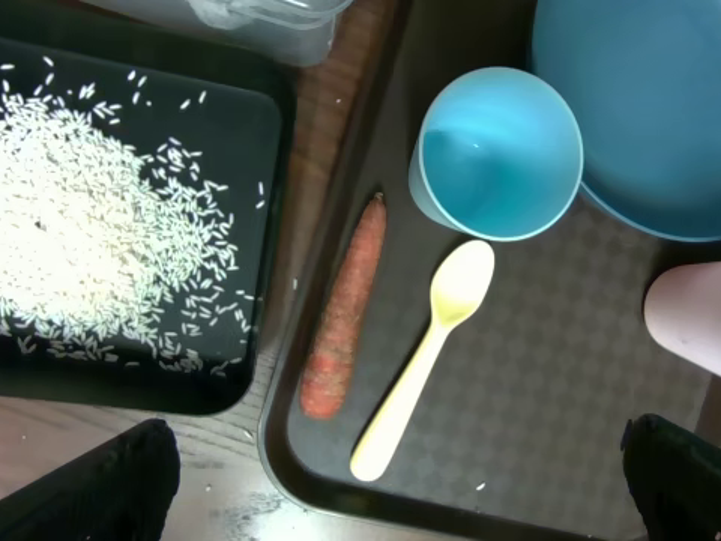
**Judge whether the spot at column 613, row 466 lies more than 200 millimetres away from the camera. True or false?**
True.

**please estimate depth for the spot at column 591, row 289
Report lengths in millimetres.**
307 millimetres.

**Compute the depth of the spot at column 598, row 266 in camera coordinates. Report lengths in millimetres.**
307 millimetres.

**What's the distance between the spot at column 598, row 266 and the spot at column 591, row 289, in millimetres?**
16 millimetres.

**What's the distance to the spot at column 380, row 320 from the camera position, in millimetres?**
296 millimetres.

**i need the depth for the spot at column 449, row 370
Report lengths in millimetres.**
301 millimetres.

